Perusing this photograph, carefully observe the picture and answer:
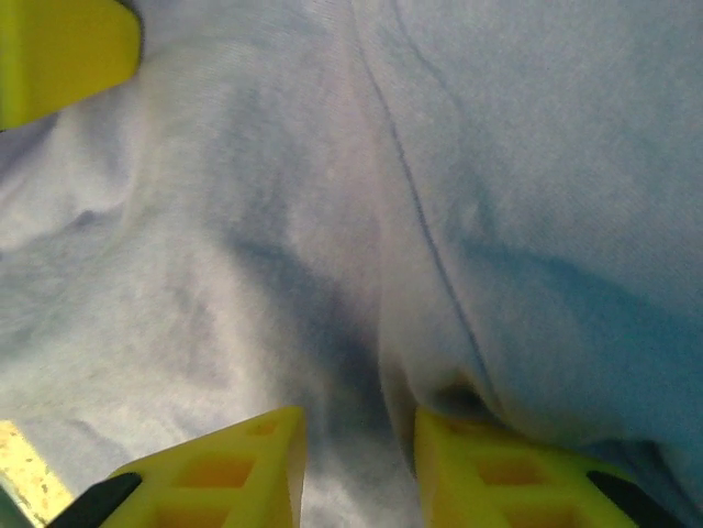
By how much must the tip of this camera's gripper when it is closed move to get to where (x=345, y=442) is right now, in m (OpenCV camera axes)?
(-0.003, 0.007, 0.008)

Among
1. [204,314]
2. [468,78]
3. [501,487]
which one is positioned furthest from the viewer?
[204,314]

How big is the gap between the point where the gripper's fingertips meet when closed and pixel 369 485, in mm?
22

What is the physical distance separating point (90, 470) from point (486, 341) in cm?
13.9

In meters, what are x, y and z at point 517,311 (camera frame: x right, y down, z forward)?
(0.029, 0.008, 0.076)

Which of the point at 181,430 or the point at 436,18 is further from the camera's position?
the point at 181,430

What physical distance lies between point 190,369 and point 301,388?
0.104 ft

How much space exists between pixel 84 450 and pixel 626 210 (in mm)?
169

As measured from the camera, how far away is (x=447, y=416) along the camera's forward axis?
8.3 centimetres

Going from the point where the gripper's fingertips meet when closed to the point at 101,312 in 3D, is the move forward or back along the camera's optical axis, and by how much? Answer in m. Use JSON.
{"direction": "forward", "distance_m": 0.022}

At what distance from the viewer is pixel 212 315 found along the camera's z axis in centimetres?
10.6

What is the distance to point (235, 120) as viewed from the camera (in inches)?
3.75

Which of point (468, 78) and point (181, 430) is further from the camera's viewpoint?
point (181, 430)

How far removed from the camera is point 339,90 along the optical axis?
0.294 feet

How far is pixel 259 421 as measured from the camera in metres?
0.083

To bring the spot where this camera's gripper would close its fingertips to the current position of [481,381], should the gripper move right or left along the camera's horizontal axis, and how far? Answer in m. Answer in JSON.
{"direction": "right", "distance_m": 0.022}

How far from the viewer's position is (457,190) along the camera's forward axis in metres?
0.081

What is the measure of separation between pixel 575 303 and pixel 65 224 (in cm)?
13.5

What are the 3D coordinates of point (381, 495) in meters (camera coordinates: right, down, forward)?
(0.007, 0.055, 0.105)

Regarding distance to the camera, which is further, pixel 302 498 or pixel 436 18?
pixel 302 498

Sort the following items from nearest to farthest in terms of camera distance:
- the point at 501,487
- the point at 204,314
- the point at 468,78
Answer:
the point at 501,487 → the point at 468,78 → the point at 204,314

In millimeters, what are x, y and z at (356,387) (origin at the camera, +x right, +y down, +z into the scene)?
(1, 28, 100)

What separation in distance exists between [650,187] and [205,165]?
88 millimetres

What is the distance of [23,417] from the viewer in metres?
0.145

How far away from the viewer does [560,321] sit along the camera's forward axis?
0.075m

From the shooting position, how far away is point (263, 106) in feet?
0.308

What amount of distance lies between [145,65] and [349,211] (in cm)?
6.2
